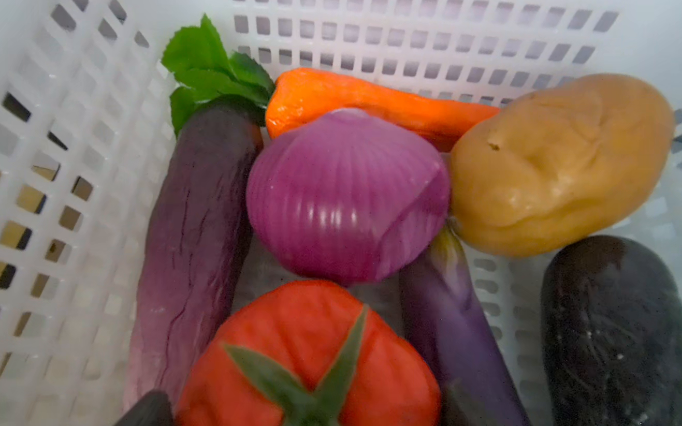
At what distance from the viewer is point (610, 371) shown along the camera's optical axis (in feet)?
0.417

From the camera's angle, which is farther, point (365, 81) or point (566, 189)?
point (365, 81)

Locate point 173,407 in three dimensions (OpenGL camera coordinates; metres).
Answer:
(-0.055, -0.060, -0.110)

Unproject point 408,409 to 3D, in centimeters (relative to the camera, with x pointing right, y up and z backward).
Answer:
(1.5, -4.2, -8.3)

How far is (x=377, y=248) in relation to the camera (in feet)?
0.365

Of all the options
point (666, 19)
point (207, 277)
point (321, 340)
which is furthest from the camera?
point (666, 19)

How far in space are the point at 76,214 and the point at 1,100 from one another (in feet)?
0.128

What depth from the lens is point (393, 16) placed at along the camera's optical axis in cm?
15.6

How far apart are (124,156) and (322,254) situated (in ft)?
0.274

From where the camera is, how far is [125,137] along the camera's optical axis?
0.123 meters

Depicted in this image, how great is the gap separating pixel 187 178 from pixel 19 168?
5.5 cm

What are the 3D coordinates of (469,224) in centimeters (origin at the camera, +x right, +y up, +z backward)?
(4.8, -0.4, -13.9)

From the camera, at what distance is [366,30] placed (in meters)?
0.161

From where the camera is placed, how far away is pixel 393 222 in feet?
0.362

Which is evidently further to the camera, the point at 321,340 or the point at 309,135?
the point at 309,135

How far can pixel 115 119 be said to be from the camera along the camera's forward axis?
119 millimetres

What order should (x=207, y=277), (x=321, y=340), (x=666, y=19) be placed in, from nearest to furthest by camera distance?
(x=321, y=340) → (x=207, y=277) → (x=666, y=19)

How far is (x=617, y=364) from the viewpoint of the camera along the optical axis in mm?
127

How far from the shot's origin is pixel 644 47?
0.160 m

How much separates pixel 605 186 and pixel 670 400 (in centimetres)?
6.5

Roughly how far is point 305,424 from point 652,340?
0.120 metres

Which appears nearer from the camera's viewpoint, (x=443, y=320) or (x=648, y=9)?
(x=443, y=320)

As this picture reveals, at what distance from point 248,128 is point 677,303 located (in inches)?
6.62
